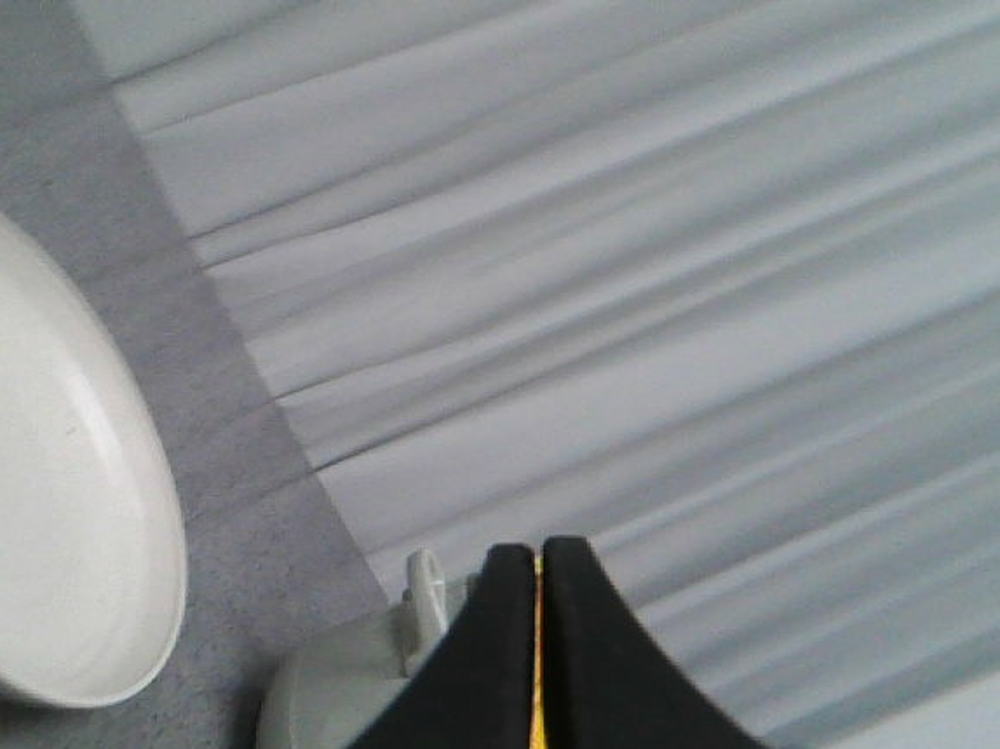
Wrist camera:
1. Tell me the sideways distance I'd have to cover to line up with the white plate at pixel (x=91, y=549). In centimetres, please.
left: 18.4
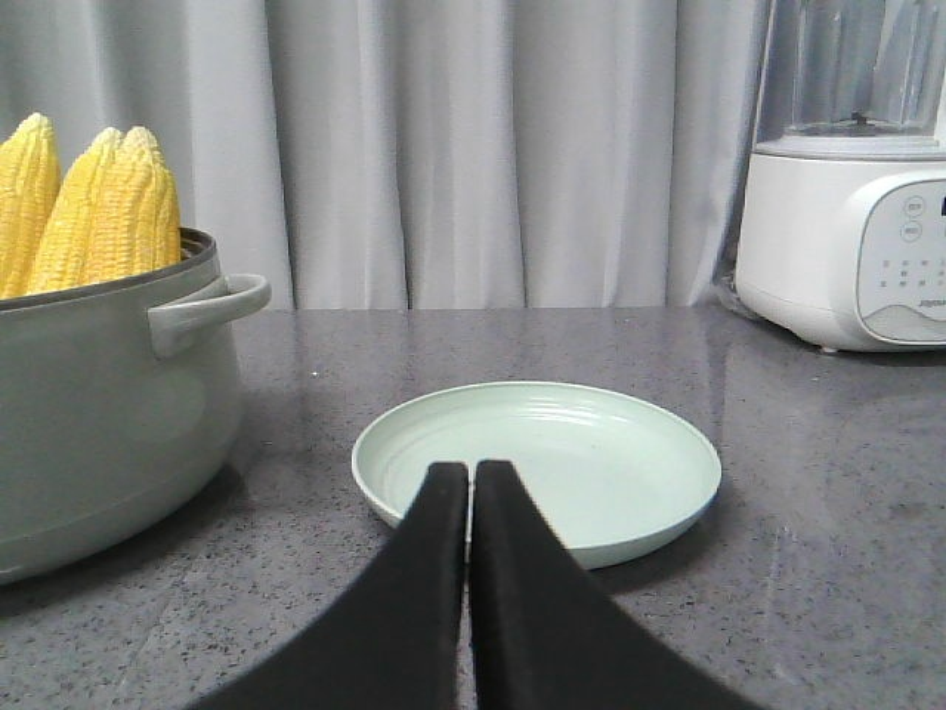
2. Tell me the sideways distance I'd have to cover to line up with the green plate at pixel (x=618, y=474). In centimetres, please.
right: 8.7
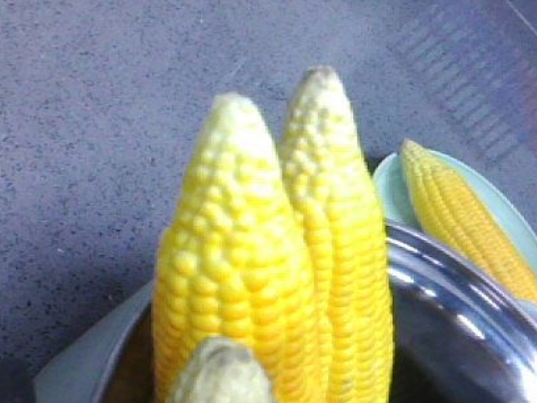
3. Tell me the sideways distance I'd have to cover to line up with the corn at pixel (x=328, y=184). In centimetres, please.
right: 3.3
